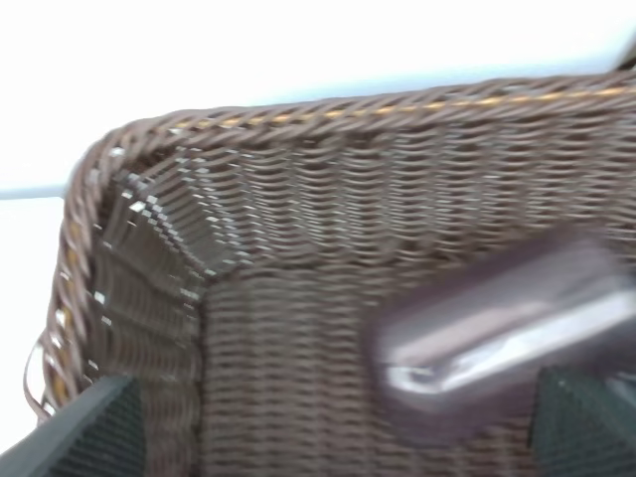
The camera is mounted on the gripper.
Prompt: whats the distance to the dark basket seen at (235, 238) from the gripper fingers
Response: 18.4 centimeters

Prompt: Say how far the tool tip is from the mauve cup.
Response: 12.3 centimeters

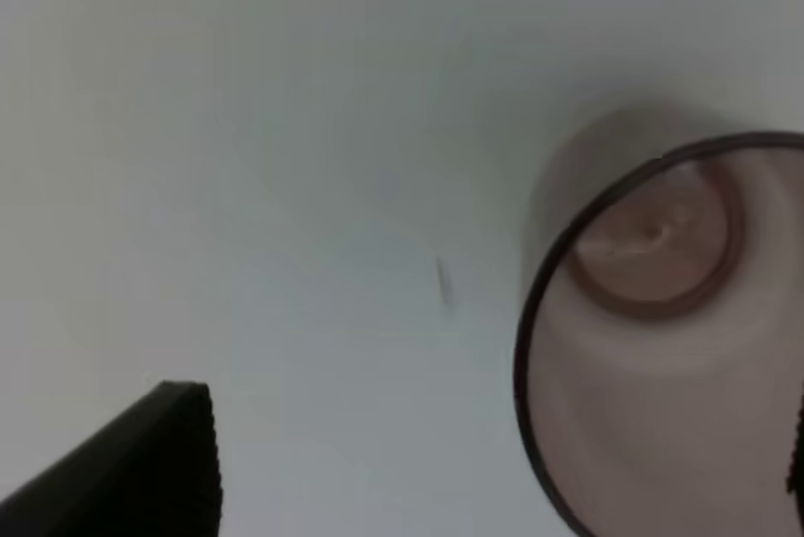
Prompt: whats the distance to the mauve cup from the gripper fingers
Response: 12.5 centimeters

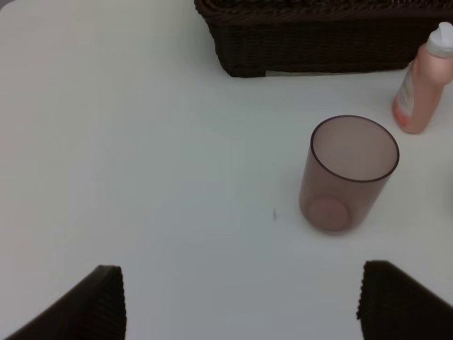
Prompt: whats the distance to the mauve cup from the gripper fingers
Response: 27.7 centimeters

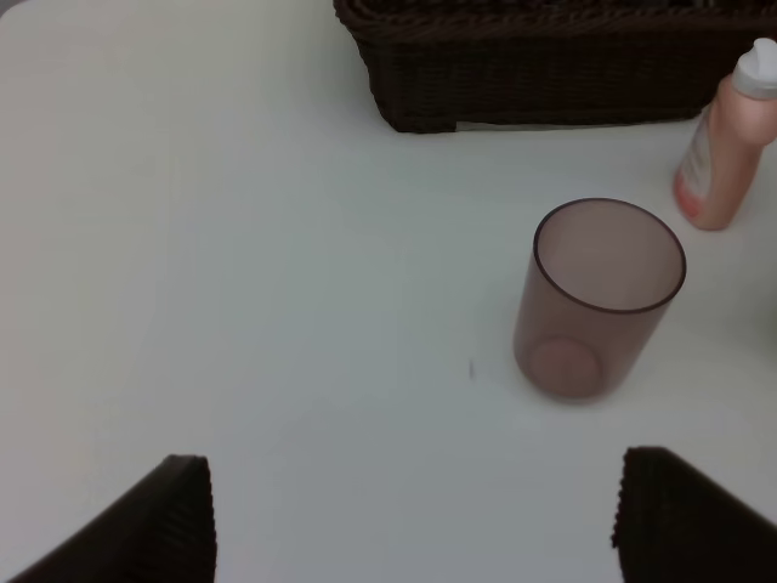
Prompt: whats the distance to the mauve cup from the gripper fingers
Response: 27.6 centimeters

